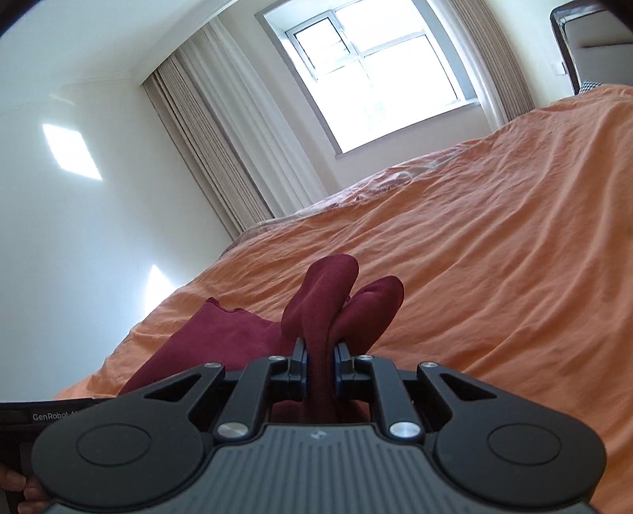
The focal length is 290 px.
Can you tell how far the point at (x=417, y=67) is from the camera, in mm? The depth is 2459 mm.
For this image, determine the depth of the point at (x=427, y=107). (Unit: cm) I'd say 264.4 cm.
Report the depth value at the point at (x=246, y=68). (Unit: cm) It's 214.5 cm away.
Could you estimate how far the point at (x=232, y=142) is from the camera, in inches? Around 100.6 in.
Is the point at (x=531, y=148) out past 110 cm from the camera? no
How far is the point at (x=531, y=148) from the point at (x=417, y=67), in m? It comes to 2.902 m.
